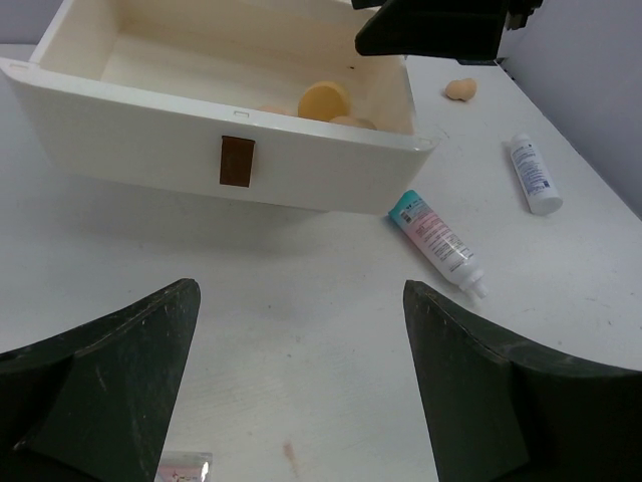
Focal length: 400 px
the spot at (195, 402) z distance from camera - 35 centimetres
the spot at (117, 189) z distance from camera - 44 centimetres
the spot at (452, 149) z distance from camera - 64 centimetres
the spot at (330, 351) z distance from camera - 40 centimetres
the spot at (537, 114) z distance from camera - 77 centimetres
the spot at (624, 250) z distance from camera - 61 centimetres
